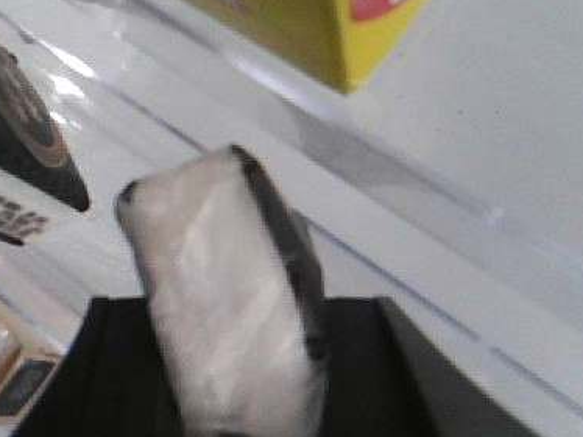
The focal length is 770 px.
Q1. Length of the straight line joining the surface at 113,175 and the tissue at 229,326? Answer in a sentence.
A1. As the crow flies, the surface at 113,175 to the tissue at 229,326 is 18.9 centimeters.

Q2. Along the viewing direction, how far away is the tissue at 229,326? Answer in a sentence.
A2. The camera is separated from the tissue at 229,326 by 9.6 centimeters.

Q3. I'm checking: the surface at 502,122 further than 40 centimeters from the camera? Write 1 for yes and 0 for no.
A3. 0

